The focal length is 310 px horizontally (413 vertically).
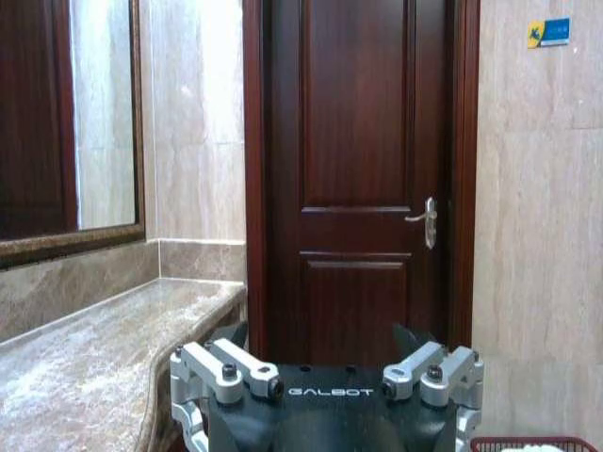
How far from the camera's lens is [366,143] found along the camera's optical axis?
1203 millimetres

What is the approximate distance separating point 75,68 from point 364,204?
1.254 meters

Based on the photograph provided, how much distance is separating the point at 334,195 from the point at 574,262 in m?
0.842

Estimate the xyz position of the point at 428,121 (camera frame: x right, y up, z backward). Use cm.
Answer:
(46.6, 31.1, -116.5)

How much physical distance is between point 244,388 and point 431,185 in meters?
1.177

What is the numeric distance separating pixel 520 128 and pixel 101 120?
1588mm

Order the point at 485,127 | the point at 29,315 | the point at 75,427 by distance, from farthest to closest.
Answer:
the point at 485,127 → the point at 29,315 → the point at 75,427

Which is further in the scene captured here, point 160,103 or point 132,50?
point 160,103

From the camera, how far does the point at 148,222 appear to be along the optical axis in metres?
1.172

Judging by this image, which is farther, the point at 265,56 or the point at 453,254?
the point at 265,56

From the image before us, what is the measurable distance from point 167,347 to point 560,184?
4.137 ft

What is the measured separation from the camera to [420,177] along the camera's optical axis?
1.176 metres

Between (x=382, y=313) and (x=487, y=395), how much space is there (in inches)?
16.39

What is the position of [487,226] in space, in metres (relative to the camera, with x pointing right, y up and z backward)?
(0.634, 0.007, -1.062)

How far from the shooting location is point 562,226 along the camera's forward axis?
1.031 m

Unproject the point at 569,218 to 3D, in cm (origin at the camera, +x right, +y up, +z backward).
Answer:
(89.3, 2.5, -102.7)

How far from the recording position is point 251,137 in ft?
3.765

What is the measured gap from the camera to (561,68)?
101.5 cm

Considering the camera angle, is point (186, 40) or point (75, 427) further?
point (186, 40)

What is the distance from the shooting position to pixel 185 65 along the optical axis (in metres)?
1.198

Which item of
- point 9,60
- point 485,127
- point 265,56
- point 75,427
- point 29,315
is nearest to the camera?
point 75,427

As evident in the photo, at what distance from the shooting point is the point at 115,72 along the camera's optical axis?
121.2 cm

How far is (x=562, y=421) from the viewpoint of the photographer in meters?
1.043
